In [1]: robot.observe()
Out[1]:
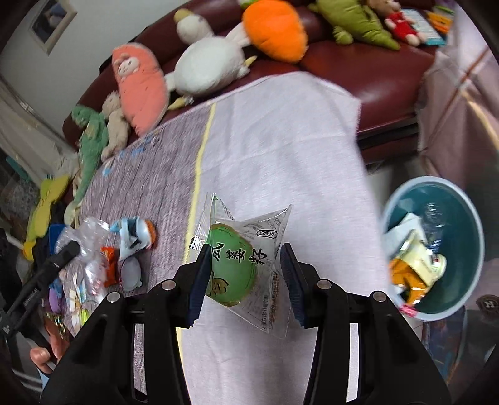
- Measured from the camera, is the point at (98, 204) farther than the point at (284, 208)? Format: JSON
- {"answer": true}
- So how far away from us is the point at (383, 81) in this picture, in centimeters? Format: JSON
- {"answer_cm": 36.1}
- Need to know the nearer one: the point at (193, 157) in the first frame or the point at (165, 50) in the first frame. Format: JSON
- {"answer": "point at (193, 157) in the first frame"}
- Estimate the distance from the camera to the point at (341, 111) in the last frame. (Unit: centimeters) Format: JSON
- {"answer_cm": 38.2}
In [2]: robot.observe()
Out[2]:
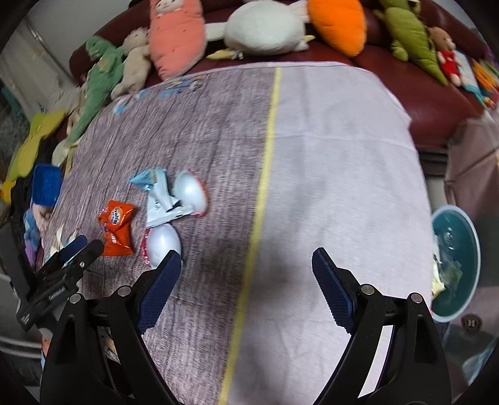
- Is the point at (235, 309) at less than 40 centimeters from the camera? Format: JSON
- {"answer": true}
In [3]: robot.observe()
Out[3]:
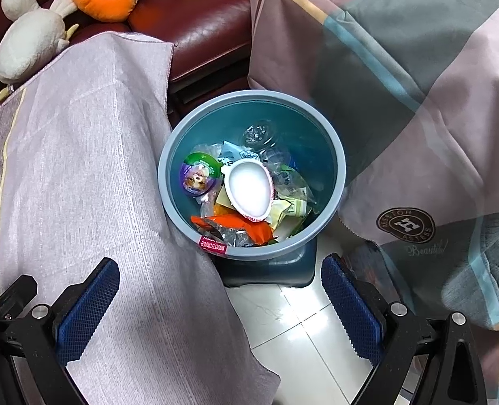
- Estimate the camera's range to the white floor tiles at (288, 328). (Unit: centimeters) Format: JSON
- {"answer_cm": 59.8}
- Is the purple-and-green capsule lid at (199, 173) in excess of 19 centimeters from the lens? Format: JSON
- {"answer": true}
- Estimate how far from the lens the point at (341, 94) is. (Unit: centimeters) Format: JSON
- {"answer_cm": 28.3}
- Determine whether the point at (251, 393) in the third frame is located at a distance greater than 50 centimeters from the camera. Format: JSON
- {"answer": false}
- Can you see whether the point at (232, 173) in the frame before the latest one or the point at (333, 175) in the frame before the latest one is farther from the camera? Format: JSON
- {"answer": "point at (232, 173) in the frame before the latest one"}
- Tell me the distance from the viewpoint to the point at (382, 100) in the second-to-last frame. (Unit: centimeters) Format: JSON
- {"answer_cm": 27.4}
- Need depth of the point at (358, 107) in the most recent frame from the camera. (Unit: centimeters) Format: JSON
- {"answer_cm": 26.4}
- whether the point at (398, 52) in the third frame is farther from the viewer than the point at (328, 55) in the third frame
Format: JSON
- {"answer": false}
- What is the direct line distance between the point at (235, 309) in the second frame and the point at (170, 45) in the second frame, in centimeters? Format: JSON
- {"answer_cm": 85.7}
